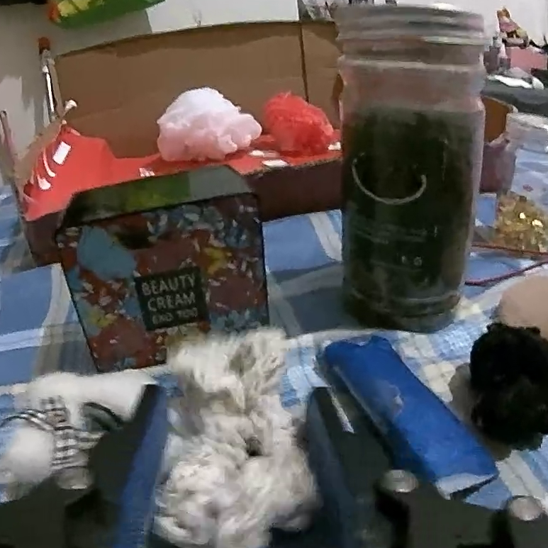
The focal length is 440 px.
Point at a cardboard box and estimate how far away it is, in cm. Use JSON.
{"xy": [161, 259], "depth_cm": 14.1}
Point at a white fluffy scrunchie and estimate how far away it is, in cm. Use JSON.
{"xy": [240, 479], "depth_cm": 9.4}
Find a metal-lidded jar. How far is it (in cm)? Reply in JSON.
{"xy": [410, 66], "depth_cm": 11.8}
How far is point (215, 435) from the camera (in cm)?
10.5
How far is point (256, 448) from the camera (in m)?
0.104
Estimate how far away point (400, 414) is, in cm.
11.5
